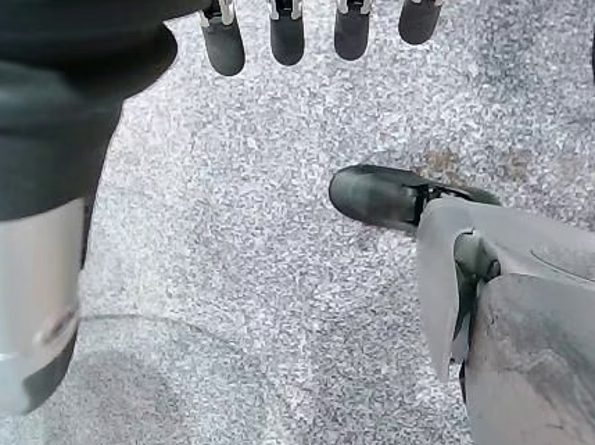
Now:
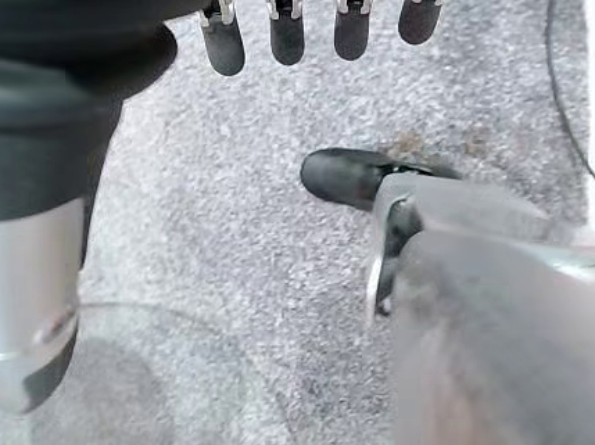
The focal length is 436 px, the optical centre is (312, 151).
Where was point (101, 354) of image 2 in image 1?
[120, 367]
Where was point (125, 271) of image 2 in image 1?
[146, 282]
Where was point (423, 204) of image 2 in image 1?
[492, 240]
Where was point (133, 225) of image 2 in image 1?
[156, 237]
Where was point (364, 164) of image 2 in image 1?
[396, 183]
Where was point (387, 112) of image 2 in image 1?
[421, 130]
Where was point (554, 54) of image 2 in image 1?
out of view
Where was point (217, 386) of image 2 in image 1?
[236, 407]
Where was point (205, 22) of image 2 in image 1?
on the gripper
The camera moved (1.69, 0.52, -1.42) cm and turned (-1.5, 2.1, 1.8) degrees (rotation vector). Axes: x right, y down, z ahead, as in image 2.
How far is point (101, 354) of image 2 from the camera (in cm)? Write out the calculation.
In image 1: (120, 367)
Lens distortion: small
Corrected for the turn = (120, 367) rotated by (1.5, -2.1, -1.8) degrees = (110, 363)
Disparity in x = 110 - 101 = 9 px, too small to triangulate
Depth ≈ 57.7 cm
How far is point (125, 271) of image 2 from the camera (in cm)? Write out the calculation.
In image 1: (146, 282)
Lens distortion: small
Corrected for the turn = (146, 282) rotated by (1.5, -2.1, -1.8) degrees = (133, 277)
Disparity in x = 133 - 125 = 8 px, too small to triangulate
Depth ≈ 57.6 cm
